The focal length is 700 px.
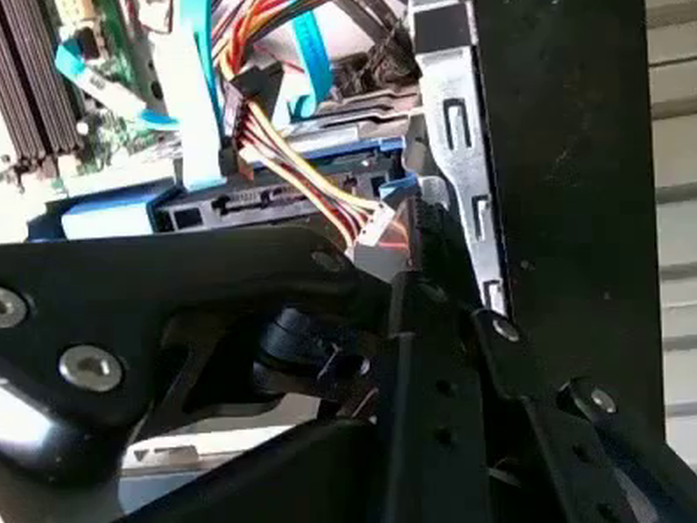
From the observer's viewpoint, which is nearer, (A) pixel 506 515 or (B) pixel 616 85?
(A) pixel 506 515

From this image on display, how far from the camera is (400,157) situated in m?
0.185

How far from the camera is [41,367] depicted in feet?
0.237

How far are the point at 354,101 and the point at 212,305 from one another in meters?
0.169

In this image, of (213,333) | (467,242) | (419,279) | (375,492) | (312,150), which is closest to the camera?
(375,492)

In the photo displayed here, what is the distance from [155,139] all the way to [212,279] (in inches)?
9.89

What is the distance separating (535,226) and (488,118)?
2.7 cm

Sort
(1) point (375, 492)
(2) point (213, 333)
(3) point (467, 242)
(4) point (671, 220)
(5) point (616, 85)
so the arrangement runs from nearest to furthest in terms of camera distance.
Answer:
(1) point (375, 492) < (2) point (213, 333) < (5) point (616, 85) < (3) point (467, 242) < (4) point (671, 220)

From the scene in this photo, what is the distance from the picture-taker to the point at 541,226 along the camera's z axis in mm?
160

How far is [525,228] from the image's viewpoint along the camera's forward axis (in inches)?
6.34

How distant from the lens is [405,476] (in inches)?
2.96

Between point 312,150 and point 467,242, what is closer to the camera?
point 467,242

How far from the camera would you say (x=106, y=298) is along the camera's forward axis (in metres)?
0.086

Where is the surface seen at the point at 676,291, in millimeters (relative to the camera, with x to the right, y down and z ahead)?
(163, 15, 340)

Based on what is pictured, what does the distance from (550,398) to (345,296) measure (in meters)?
0.038

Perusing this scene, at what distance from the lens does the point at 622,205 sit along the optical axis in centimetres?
15.6

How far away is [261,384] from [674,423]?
321 mm

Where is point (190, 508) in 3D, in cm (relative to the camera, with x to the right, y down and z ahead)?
(-1.5, 2.4, 6.7)

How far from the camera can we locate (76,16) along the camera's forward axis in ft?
1.011

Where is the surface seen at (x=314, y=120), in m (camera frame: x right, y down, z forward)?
(-0.010, -0.044, 0.220)

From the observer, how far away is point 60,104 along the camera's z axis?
0.326 m

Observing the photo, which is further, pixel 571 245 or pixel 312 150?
pixel 312 150

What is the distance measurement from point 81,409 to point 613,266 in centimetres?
12.8
